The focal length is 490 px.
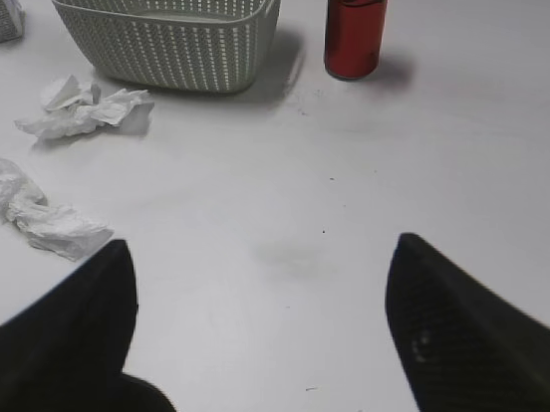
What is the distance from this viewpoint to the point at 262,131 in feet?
1.454

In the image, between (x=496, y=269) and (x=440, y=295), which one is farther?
(x=496, y=269)

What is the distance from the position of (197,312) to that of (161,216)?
9.1cm

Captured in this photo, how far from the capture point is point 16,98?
1.630 feet

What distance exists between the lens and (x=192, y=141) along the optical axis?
1.447ft

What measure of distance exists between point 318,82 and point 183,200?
0.185 meters

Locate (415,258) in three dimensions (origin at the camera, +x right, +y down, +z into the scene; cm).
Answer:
(3.0, 1.1, 10.5)

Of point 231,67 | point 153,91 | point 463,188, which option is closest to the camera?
point 463,188

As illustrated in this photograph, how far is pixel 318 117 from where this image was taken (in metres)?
0.449

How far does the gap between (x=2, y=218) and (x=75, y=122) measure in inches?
3.93

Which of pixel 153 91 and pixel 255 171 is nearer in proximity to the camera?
pixel 255 171

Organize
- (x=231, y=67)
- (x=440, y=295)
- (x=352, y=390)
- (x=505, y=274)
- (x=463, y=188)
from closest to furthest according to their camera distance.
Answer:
(x=440, y=295)
(x=352, y=390)
(x=505, y=274)
(x=463, y=188)
(x=231, y=67)

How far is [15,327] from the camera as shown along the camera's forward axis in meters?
0.082

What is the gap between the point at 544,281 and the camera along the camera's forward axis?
339 millimetres

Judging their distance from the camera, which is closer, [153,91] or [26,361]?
[26,361]

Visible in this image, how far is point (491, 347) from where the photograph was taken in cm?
7.6

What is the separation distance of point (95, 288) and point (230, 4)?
0.504m

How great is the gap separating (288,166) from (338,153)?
0.147 ft

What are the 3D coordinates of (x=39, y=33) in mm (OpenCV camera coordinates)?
(-278, -204, 567)

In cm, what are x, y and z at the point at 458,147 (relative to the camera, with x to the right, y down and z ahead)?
(15.5, -5.0, 41.5)

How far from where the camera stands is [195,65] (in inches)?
16.74

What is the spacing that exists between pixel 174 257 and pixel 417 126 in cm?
23.9

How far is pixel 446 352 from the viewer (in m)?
0.092
